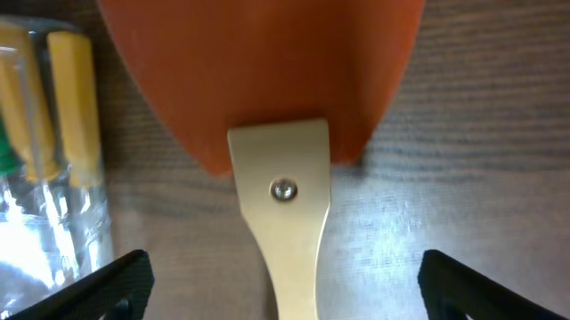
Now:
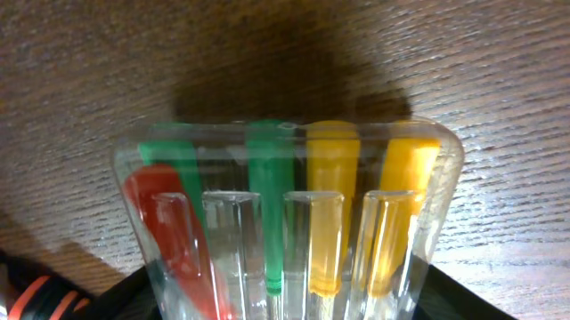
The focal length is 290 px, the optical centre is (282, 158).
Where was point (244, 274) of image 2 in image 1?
out of view
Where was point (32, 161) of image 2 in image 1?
out of view
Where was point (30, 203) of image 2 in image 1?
out of view
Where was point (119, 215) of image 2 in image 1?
out of view
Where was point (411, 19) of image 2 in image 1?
out of view
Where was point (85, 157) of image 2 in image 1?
out of view
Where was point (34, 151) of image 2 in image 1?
out of view
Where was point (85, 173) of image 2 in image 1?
out of view
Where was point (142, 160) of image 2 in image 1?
out of view
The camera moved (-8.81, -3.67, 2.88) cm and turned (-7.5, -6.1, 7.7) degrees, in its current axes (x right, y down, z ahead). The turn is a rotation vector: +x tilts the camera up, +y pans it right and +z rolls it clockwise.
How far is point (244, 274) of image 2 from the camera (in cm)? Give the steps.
Same point in image 1: out of view, so can't triangulate
Depth by eye ≈ 6.5 cm
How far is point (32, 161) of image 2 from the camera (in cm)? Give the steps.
Same point in image 1: out of view, so can't triangulate
Depth by eye ≈ 8.1 cm
